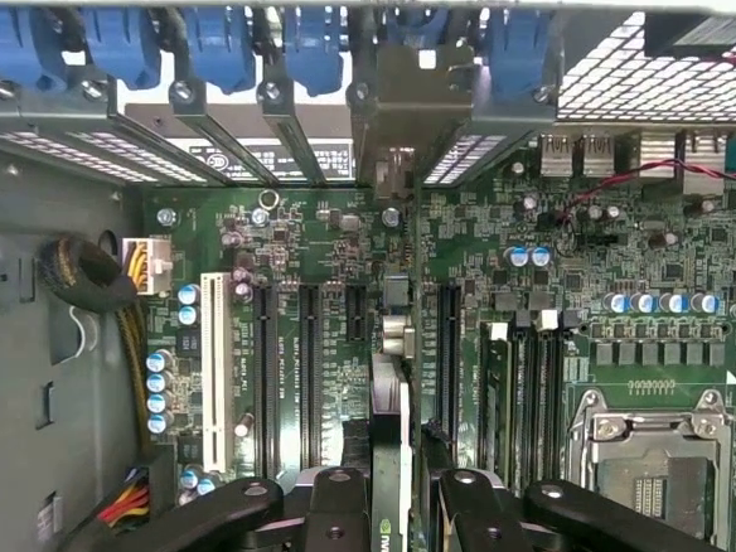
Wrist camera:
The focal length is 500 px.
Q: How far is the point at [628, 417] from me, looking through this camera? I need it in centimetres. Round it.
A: 22
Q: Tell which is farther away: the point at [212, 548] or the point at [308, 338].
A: point at [308, 338]
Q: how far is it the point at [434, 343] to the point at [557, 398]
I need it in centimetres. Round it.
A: 6
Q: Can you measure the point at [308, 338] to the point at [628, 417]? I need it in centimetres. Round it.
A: 15
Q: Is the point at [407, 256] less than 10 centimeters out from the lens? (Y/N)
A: N
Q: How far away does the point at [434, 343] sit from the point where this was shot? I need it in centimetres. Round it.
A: 22
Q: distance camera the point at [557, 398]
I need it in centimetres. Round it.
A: 22
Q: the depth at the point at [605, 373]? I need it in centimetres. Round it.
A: 22
